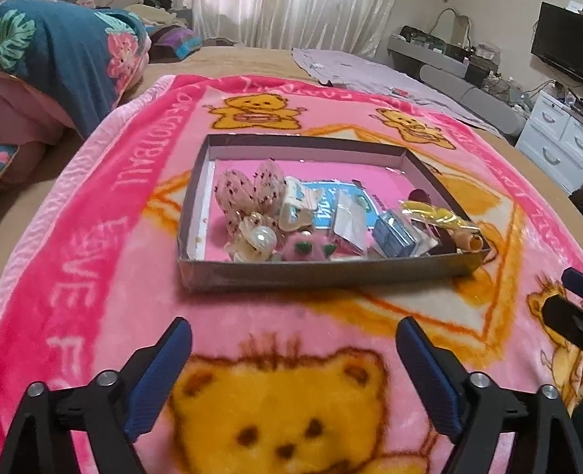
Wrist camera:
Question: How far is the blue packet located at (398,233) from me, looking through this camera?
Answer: 0.234 m

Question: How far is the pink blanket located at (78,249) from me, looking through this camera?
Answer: 0.228 m

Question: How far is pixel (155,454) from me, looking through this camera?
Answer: 0.116 m

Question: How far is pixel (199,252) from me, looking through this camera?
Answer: 0.243 m

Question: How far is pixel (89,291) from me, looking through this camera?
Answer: 0.194 m

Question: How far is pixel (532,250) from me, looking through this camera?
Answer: 0.331 m

